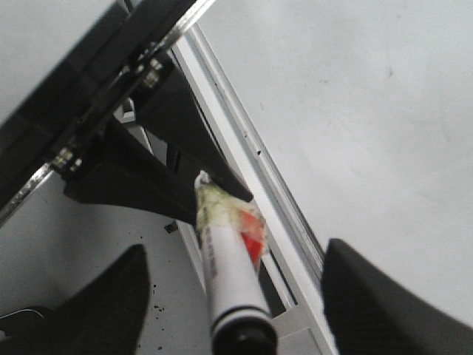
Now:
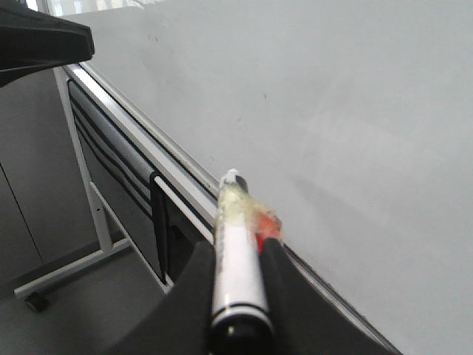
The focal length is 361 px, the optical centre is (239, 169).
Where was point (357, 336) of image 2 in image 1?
on the gripper
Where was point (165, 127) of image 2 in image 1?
[207, 31]
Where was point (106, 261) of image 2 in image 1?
hidden
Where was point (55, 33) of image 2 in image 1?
out of view
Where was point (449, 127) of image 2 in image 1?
out of view
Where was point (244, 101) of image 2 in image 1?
[347, 62]
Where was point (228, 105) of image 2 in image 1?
[315, 53]
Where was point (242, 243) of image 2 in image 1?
moved
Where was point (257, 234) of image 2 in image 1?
moved
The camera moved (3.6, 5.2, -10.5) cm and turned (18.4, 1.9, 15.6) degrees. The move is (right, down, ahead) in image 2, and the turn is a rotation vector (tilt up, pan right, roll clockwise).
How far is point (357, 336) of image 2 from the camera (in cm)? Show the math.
In image 1: it moves with the camera, so can't triangulate
Depth ~ 6.5 cm
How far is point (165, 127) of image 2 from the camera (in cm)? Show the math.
In image 1: (207, 31)
Lens distortion: small
Corrected for the turn = (207, 31) rotated by (-18.4, -1.9, -15.6) degrees = (179, 166)
Shift in y = 166 - 127 = 39 px
Pixels from centre = 166 - 169 = -3 px
Depth = (focal length * move down - pixels from centre * move ahead) / shift = (361 * 5.2 - (-3) * (-10.5)) / 39 = (1877.2 - 31.5) / 39 = 1845.7 / 39 = 47.3 cm
